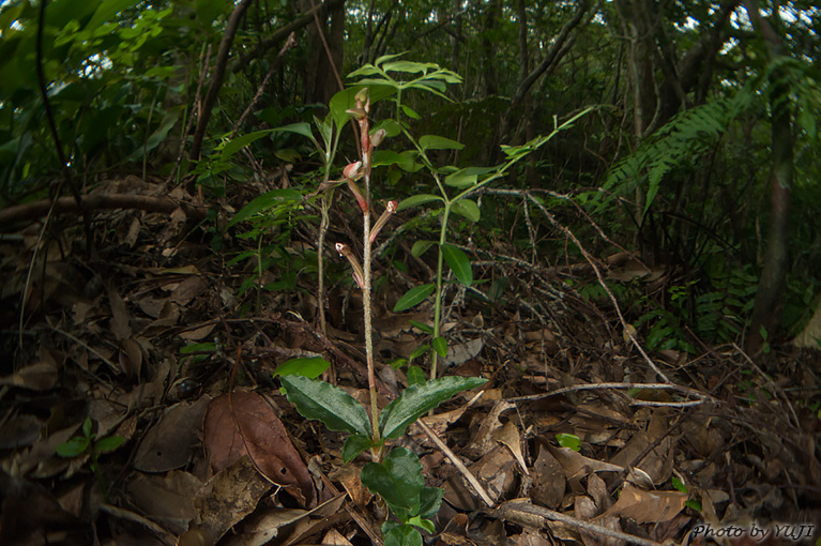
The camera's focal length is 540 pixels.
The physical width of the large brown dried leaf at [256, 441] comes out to 0.043 meters.
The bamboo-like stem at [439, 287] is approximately 0.003 meters in width.
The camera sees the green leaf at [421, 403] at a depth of 0.258 meters.
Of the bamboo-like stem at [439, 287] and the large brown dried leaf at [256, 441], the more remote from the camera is the bamboo-like stem.
